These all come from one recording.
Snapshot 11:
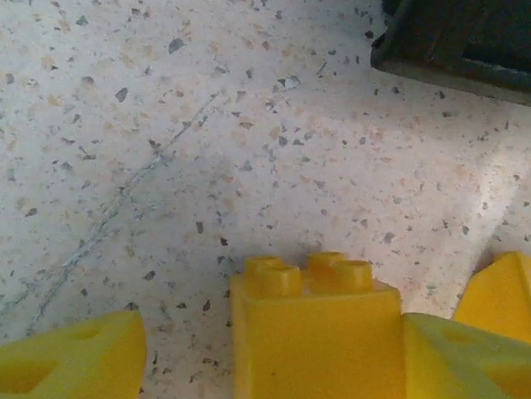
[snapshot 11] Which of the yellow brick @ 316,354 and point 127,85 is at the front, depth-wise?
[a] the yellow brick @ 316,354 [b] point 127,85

a

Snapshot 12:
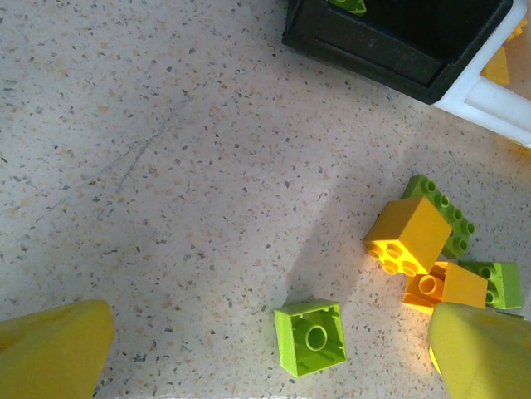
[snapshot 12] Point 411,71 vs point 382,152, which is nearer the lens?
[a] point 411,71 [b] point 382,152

a

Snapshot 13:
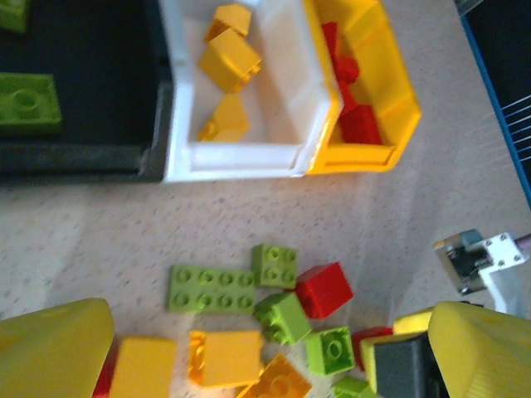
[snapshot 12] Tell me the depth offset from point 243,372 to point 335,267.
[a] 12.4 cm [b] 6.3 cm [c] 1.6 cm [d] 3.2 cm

d

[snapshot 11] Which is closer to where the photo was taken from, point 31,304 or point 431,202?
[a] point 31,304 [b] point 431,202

a

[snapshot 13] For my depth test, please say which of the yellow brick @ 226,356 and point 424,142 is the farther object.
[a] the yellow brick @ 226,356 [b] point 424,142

b

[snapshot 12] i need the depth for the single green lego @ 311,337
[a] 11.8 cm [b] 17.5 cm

b

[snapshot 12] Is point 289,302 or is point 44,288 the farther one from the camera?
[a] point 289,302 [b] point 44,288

a

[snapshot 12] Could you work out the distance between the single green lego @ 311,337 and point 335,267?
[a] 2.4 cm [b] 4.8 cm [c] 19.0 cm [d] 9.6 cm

b

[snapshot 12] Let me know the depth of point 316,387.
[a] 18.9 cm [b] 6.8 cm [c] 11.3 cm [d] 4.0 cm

a

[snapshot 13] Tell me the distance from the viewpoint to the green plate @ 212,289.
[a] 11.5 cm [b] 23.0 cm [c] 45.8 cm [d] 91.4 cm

b

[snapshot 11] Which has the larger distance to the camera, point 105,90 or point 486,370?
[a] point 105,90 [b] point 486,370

a

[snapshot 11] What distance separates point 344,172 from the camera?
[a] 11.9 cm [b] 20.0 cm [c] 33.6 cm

a

